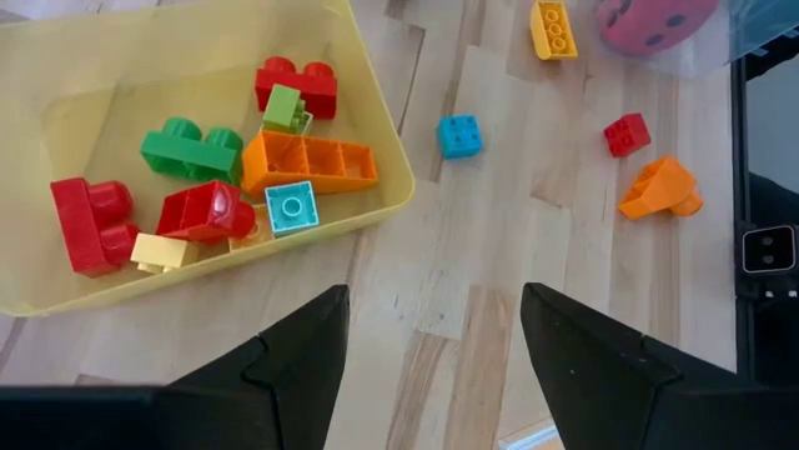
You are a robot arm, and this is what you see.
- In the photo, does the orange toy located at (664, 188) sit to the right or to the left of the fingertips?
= right
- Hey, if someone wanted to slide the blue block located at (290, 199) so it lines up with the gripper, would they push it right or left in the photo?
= right
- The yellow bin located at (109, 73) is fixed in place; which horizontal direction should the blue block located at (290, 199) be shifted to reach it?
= left
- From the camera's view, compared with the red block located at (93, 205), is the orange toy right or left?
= right
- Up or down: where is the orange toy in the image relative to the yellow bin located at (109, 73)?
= down
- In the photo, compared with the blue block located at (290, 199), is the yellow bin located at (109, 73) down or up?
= up
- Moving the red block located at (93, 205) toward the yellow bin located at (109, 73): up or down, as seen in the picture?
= up
